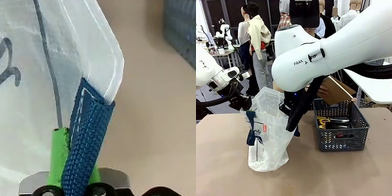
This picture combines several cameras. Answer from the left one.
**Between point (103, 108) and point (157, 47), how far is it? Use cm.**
The distance is about 22.1 centimetres.

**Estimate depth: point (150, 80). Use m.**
The camera is 0.334 metres from point (150, 80).

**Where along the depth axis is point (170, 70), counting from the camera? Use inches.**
Somewhere near 13.1 inches.

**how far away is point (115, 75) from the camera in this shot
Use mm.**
The depth is 120 millimetres.

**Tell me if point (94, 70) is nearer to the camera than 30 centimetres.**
Yes.

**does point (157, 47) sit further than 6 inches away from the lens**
Yes.

